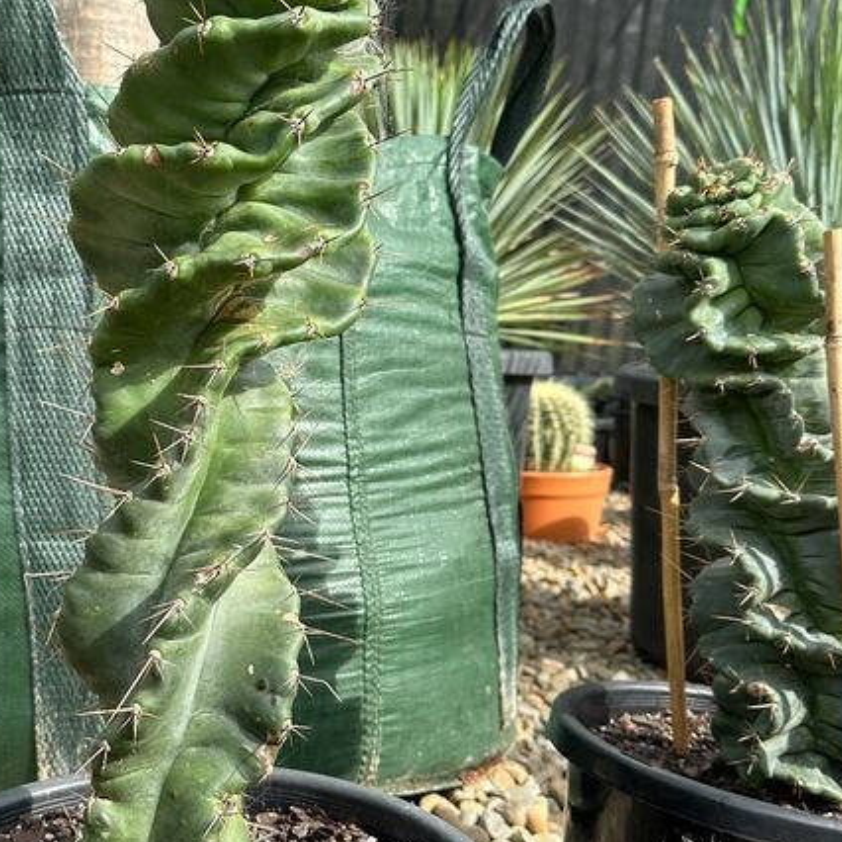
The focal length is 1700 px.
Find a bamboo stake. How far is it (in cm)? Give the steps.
Location: (671, 437)
Edges: (659, 99), (676, 752)
Size in pixels = √((676 - 659)² + (752 - 99)²) = 653 px
True size ≈ 38.2 cm
Distance = focal length · true size / size in pixels = 1700 · 38.2 / 653 = 99.4 cm
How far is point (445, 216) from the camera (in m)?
1.214
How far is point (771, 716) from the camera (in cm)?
95.2
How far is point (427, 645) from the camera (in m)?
1.186
